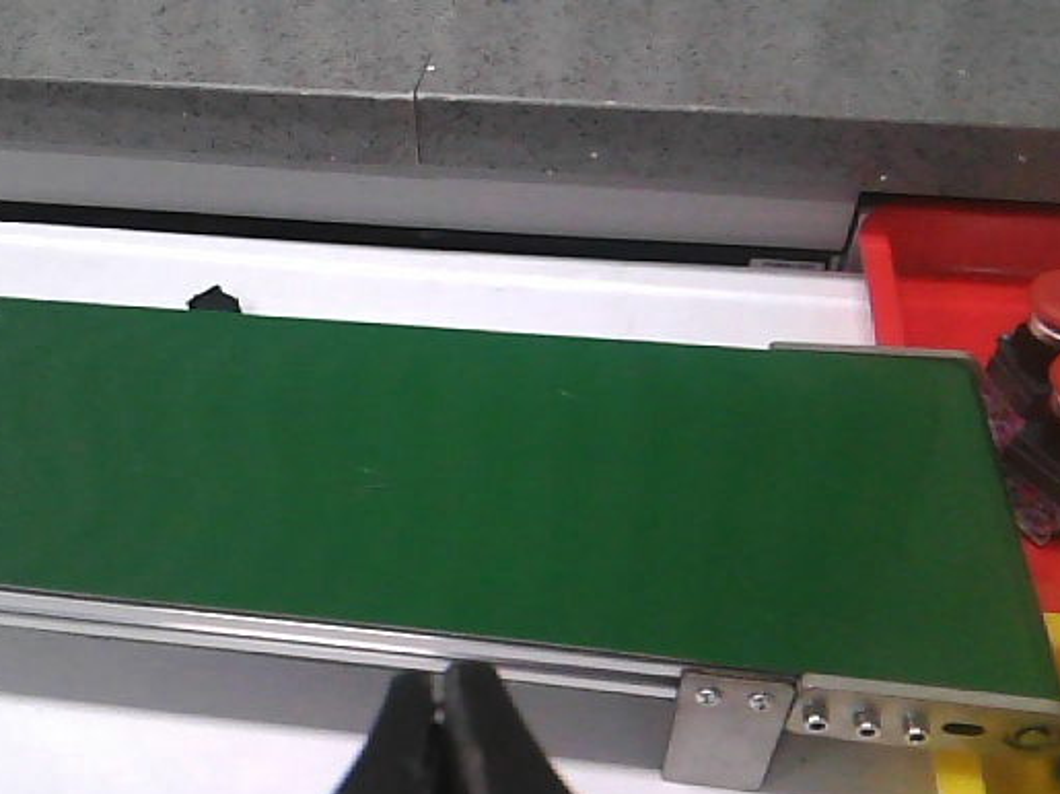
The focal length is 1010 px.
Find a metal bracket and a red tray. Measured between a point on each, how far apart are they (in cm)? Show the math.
Metal bracket: pixel (731, 725), depth ≈ 32.2 cm
Red tray: pixel (939, 258), depth ≈ 52.2 cm
Difference across the image ≈ 24.9 cm
Depth difference = 52.2 − 32.2 = 20.0 cm
Total distance = √(difference across the image² + depth difference²) = √(24.9² + 20.0²) = 31.9 cm
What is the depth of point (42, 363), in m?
0.416
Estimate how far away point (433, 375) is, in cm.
39.9
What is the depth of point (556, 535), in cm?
34.3
